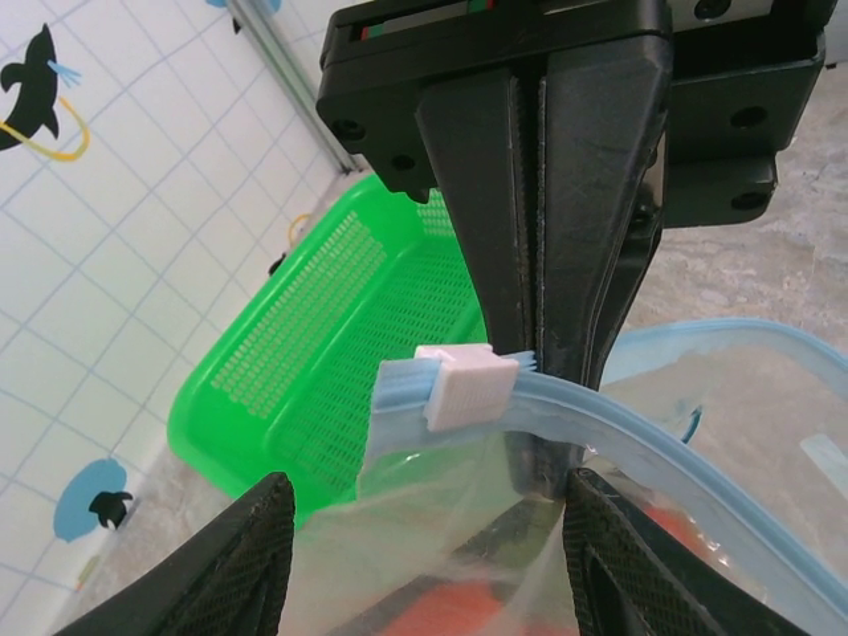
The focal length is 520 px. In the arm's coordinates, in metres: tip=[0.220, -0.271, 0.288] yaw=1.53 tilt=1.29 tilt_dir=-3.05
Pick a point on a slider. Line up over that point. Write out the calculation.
Slider: at (467, 387)
Going straight down, the gripper lands at: (429, 499)
Gap right in the picture ~ 0.016 m
Gap up in the picture ~ 0.008 m
Picture right, in the arm's axes = (cos(yaw), sin(yaw)) = (cos(1.53), sin(1.53)) = (0.041, 0.999)
Picture up, in the arm's axes = (-sin(yaw), cos(yaw)) = (-0.999, 0.041)
Move = gap right * picture right + gap up * picture up = 0.016 * (0.041, 0.999) + 0.008 * (-0.999, 0.041) = (-0.007, 0.016) m
Target = tip + move = (0.220, -0.271) + (-0.007, 0.016) = (0.213, -0.255) m
Distance to move = sqrt((-0.007)**2 + 0.016**2) = 0.017 m
Lined up already (within 0.02 m)? 0.017 < 0.02, so yes
